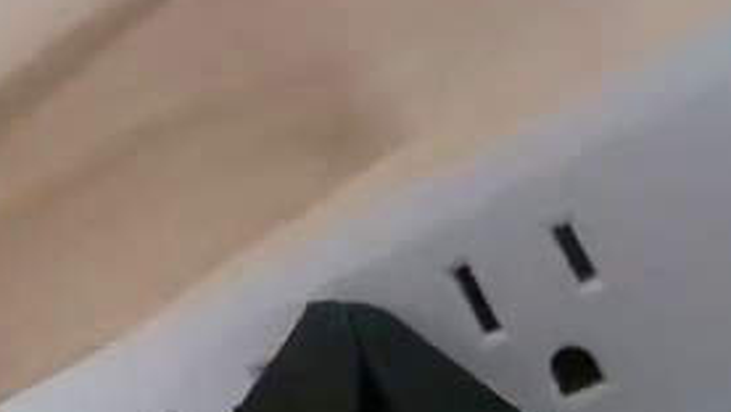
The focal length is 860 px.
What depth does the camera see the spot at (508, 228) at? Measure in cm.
10.7 centimetres
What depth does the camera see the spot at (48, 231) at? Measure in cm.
13.6 centimetres
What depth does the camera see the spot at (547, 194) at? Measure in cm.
10.5 centimetres
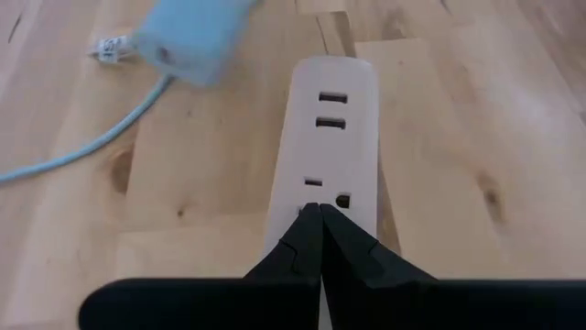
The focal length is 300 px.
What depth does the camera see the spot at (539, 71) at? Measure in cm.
17.7 centimetres
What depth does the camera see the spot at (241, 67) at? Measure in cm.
18.2 centimetres
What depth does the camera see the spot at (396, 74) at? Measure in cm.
17.7 centimetres
